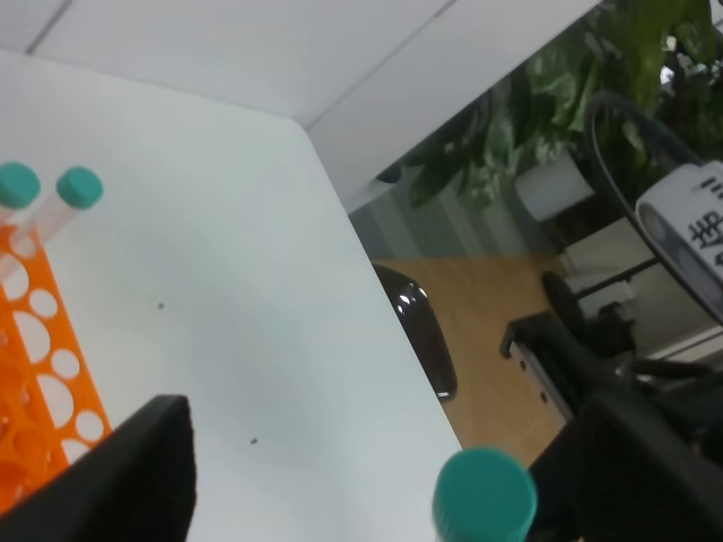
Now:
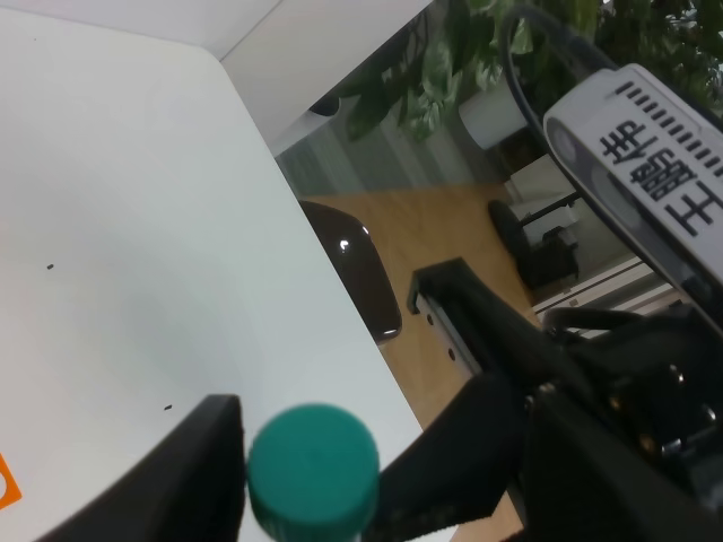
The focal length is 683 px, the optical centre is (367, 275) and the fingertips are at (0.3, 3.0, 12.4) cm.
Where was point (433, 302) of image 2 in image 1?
[525, 348]
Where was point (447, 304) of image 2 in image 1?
[539, 351]
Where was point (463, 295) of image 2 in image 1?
[554, 343]
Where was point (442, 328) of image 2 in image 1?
[534, 373]
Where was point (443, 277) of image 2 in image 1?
[535, 326]
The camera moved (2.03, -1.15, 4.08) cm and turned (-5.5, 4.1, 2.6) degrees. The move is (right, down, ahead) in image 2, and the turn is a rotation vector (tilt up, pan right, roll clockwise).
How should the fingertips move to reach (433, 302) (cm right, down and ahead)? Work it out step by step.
Match in image 1: (525, 348)
Lens distortion: small
Without the rotation = (525, 348) rotated by (5.5, -4.1, -2.6) degrees = (475, 276)
Parallax in x = 475 − 433 = 42 px
Pixels from centre = 475 − 367 = 108 px
Depth = (focal length × move right − pixels from centre × move ahead) ÷ parallax = (683 × 2.03 − 108 × 4.08) ÷ 42 = (1386.49 − 440.64) ÷ 42 = 945.85 ÷ 42 = 22.5 cm
Right of the camera = (x − centre x) × depth ÷ focal length = (433 − 367) × 22.5 ÷ 683 = 2.2 cm
Down from the camera = (y − centre y) × depth ÷ focal length = (302 − 275) × 22.5 ÷ 683 = 0.9 cm
Offset = (right, down, depth) − fingertips = (2.2, 0.9, 22.5) − (0.3, 3.0, 12.4) = (1.9, -2.1, 10.1) cm
Would the fingertips close on that exact spot? no
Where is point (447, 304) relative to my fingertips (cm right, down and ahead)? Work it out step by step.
Match in image 1: (539, 351)
Lens distortion: small
Without the rotation = (539, 351) rotated by (5.5, -4.1, -2.6) degrees = (489, 278)
Parallax in x = 489 − 447 = 42 px
Pixels from centre = 489 − 367 = 122 px
Depth = (focal length × move right − pixels from centre × move ahead) ÷ parallax = (683 × 2.03 − 122 × 4.08) ÷ 42 = (1386.49 − 497.76) ÷ 42 = 888.73 ÷ 42 = 21.2 cm
Right of the camera = (x − centre x) × depth ÷ focal length = (447 − 367) × 21.2 ÷ 683 = 2.5 cm
Down from the camera = (y − centre y) × depth ÷ focal length = (304 − 275) × 21.2 ÷ 683 = 0.9 cm
Offset = (right, down, depth) − fingertips = (2.5, 0.9, 21.2) − (0.3, 3.0, 12.4) = (2.2, -2.1, 8.8) cm
Would the fingertips close on that exact spot? no
